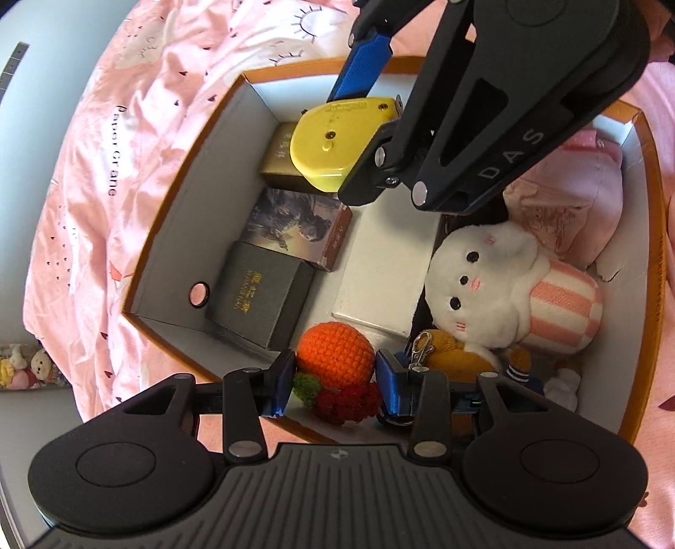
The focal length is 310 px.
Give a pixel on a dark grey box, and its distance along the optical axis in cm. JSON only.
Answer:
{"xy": [257, 300], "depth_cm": 24.6}

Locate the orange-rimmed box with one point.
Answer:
(651,178)

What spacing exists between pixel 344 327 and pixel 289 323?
10.5 centimetres

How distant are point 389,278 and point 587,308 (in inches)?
5.29

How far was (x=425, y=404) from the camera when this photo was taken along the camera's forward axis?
0.080 meters

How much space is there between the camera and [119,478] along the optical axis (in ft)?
0.136

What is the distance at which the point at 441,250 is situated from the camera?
18.4 cm

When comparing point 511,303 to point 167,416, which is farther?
point 511,303

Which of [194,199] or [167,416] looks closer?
[167,416]

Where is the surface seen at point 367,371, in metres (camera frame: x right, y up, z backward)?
(0.013, -0.042, -0.144)

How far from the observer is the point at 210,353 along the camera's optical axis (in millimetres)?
201

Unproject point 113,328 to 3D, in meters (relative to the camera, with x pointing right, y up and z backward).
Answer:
(-0.302, -0.062, -0.339)

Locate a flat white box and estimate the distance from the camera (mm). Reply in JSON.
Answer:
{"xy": [379, 270], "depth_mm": 224}

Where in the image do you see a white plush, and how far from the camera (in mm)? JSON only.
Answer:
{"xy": [484, 278], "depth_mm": 159}

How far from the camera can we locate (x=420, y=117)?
8.0 cm

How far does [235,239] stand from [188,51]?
40.1cm

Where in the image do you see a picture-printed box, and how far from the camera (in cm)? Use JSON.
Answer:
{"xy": [295, 223], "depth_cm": 26.3}

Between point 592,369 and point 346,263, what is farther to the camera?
point 346,263

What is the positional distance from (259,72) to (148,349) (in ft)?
0.974

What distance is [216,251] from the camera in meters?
0.259

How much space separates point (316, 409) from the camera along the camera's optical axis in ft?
0.462

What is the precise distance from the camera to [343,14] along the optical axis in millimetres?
295

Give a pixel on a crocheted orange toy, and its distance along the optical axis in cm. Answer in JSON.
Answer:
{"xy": [335, 357], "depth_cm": 14.3}
